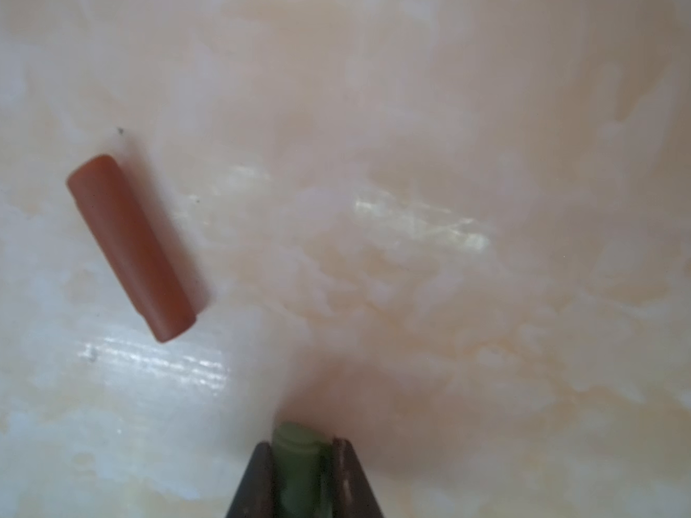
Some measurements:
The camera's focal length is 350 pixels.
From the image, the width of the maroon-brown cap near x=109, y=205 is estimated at 0.5 inches.
